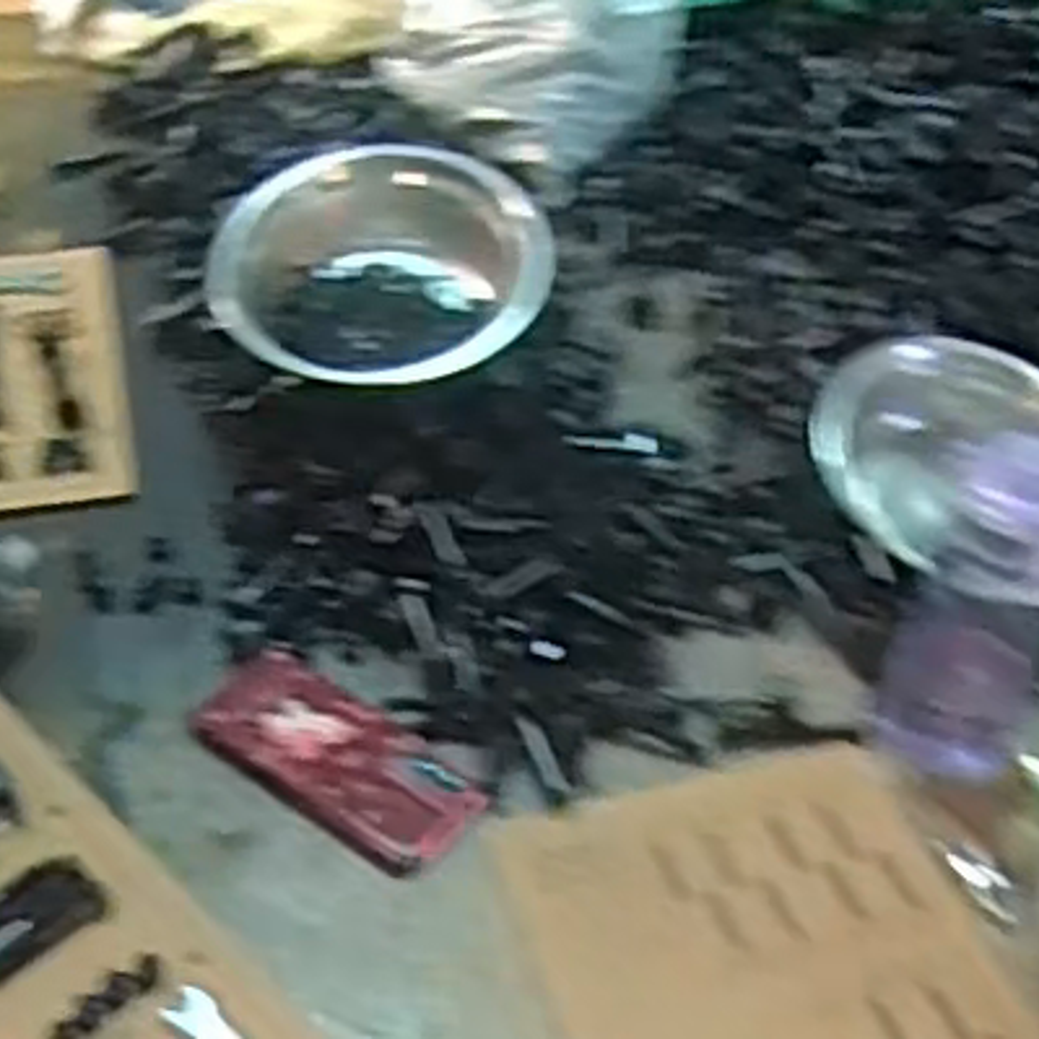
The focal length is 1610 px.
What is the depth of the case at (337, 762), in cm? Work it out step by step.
Opposite edges: (226, 677), (458, 841)
Real size ≈ 16.5 cm
Size in the image = √((458 − 226)² + (841 − 677)²) = 284 px
Depth = focal length × real size / size in the image = 1610 × 16.5 / 284 = 93.5 cm
